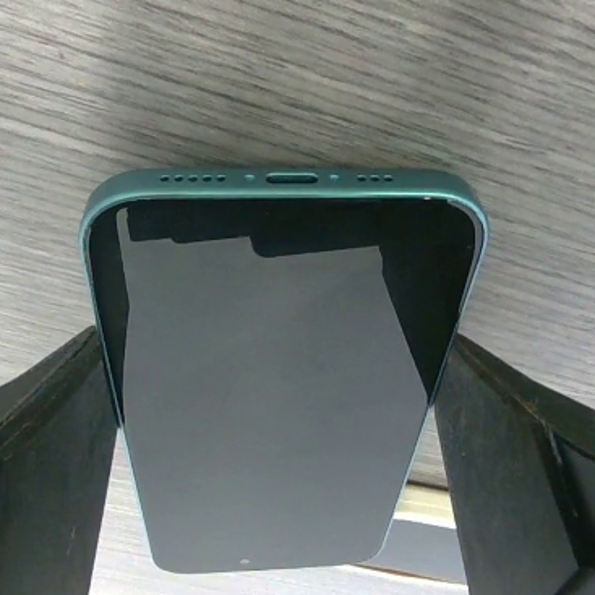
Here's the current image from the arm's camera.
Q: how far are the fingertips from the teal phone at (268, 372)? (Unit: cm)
1.7 cm
